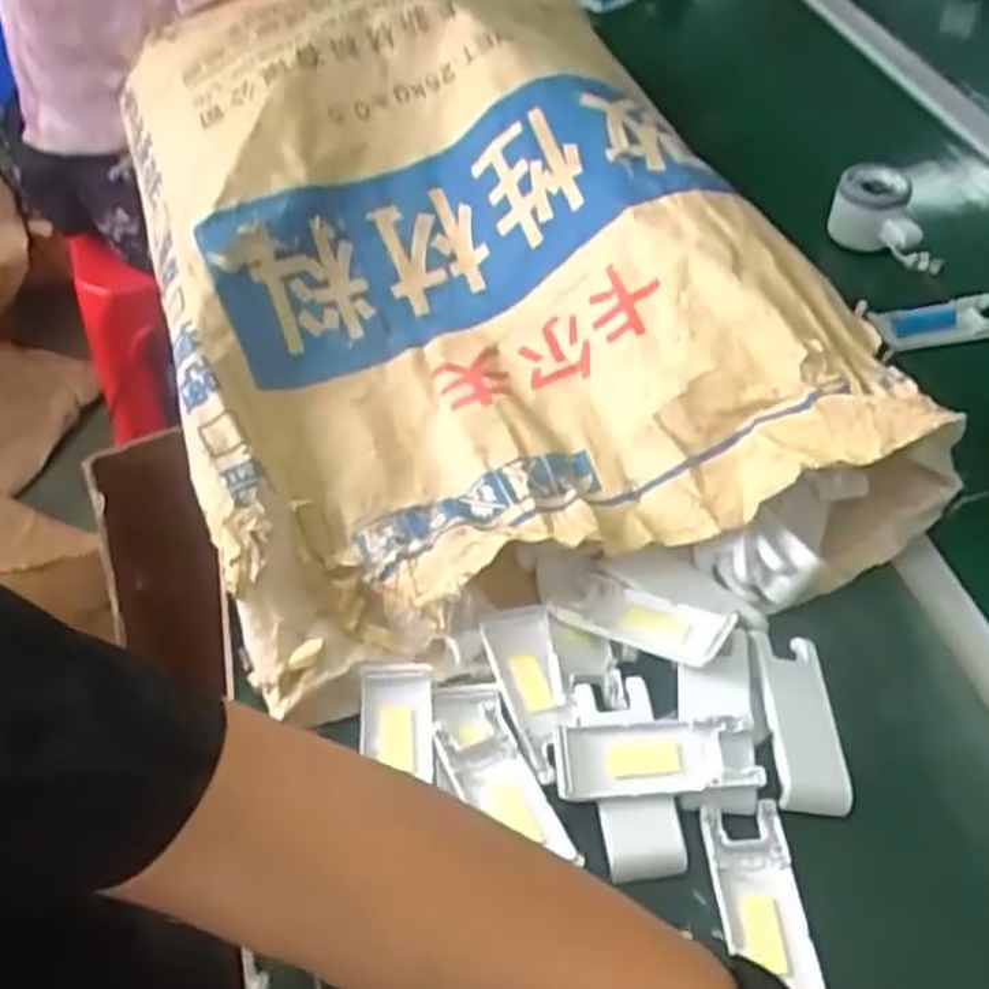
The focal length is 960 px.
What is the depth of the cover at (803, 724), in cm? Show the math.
Edges: (792, 638), (823, 816)
Actual size ≈ 9.8 cm
Size in the image = sqrt((823 - 792)^2 + (816 - 638)^2) = 181 px
Distance from the camera = focal length * actual size / size in the image = 960 * 9.8 / 181 = 52.0 cm
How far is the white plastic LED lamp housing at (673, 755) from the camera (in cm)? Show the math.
Edges: (557, 782), (763, 767)
Actual size ≈ 10.7 cm
Size in the image = sqrt((763 - 557)^2 + (782 - 767)^2) = 207 px
Distance from the camera = focal length * actual size / size in the image = 960 * 10.7 / 207 = 49.6 cm
